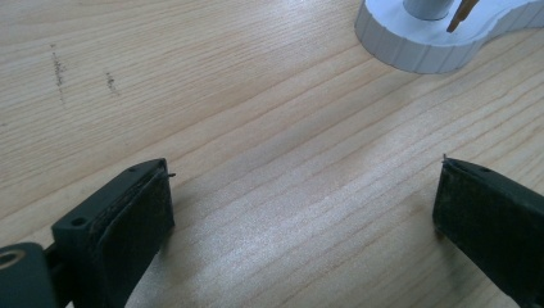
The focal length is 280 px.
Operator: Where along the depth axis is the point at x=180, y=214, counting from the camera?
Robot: 9.7 cm
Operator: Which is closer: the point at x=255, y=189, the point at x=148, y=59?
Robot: the point at x=255, y=189
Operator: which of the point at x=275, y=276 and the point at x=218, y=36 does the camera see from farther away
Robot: the point at x=218, y=36
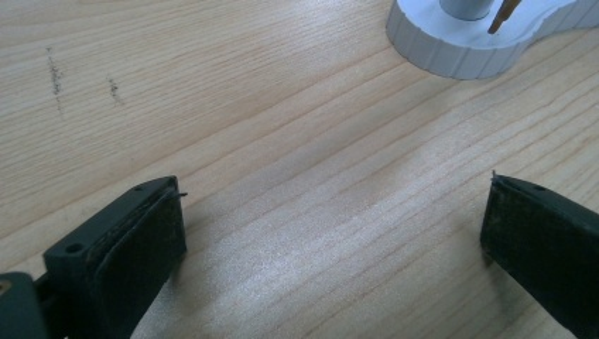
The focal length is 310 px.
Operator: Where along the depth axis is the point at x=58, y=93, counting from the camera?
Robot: 12.2 cm
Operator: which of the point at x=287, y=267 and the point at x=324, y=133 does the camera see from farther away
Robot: the point at x=324, y=133
